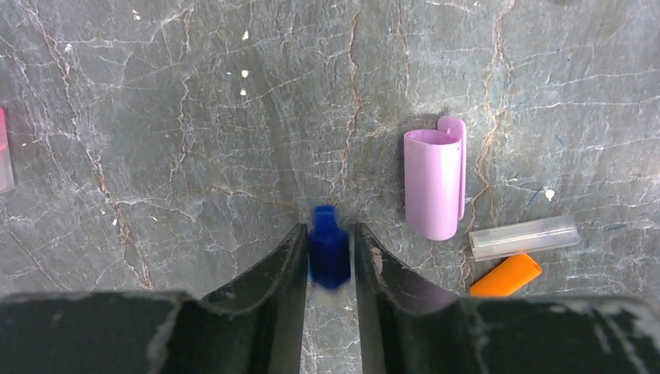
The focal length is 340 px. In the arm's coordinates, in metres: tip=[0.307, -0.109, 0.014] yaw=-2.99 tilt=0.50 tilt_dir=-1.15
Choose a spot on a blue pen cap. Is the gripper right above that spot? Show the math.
Blue pen cap: pixel (338, 248)
Going straight down, the gripper lands at: (330, 230)
Offset right in the image ~ 0.005 m
Offset up in the image ~ 0.000 m
Image right, in the arm's axes = (cos(yaw), sin(yaw)) = (cos(-2.99), sin(-2.99)) = (-0.989, -0.151)
Image up, in the arm's axes = (-sin(yaw), cos(yaw)) = (0.151, -0.989)
Move = offset right * image right + offset up * image up = 0.005 * (-0.989, -0.151) + 0.000 * (0.151, -0.989) = (-0.005, -0.001) m
Target = tip + move = (0.307, -0.109) + (-0.005, -0.001) = (0.302, -0.110) m
Length of the move = sqrt((-0.005)**2 + (-0.001)**2) = 0.005 m
Lined up (within 0.02 m)? 0.005 < 0.02, so yes
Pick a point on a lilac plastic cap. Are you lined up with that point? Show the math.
Lilac plastic cap: pixel (433, 147)
Going straight down, the gripper lands at: (330, 230)
Offset right in the image ~ 0.038 m
Offset up in the image ~ 0.043 m
Image right, in the arm's axes = (cos(yaw), sin(yaw)) = (cos(-2.99), sin(-2.99)) = (-0.989, -0.151)
Image up, in the arm's axes = (-sin(yaw), cos(yaw)) = (0.151, -0.989)
Move = offset right * image right + offset up * image up = 0.038 * (-0.989, -0.151) + 0.043 * (0.151, -0.989) = (-0.031, -0.048) m
Target = tip + move = (0.307, -0.109) + (-0.031, -0.048) = (0.276, -0.157) m
Length of the move = sqrt((-0.031)**2 + (-0.048)**2) = 0.057 m
Lined up (within 0.02 m)? 0.057 >= 0.02, so no
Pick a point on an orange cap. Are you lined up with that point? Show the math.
Orange cap: pixel (518, 269)
Going straight down, the gripper lands at: (330, 230)
Offset right in the image ~ 0.082 m
Offset up in the image ~ -0.015 m
Image right, in the arm's axes = (cos(yaw), sin(yaw)) = (cos(-2.99), sin(-2.99)) = (-0.989, -0.151)
Image up, in the arm's axes = (-sin(yaw), cos(yaw)) = (0.151, -0.989)
Move = offset right * image right + offset up * image up = 0.082 * (-0.989, -0.151) + (-0.015) * (0.151, -0.989) = (-0.083, 0.002) m
Target = tip + move = (0.307, -0.109) + (-0.083, 0.002) = (0.224, -0.107) m
Length of the move = sqrt((-0.083)**2 + 0.002**2) = 0.083 m
Lined up (within 0.02 m)? 0.083 >= 0.02, so no
